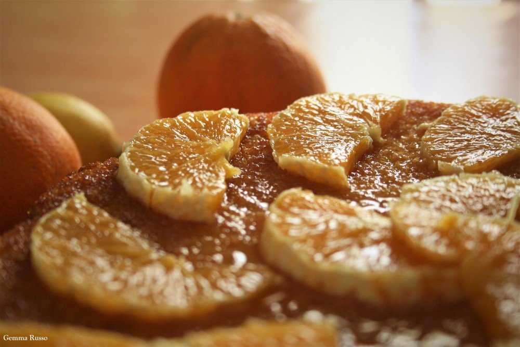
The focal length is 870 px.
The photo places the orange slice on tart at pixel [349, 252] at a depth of 9.2 in.
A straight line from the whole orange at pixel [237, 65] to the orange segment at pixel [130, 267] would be 7.8 in long.
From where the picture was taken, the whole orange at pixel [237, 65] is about 16.4 in away.
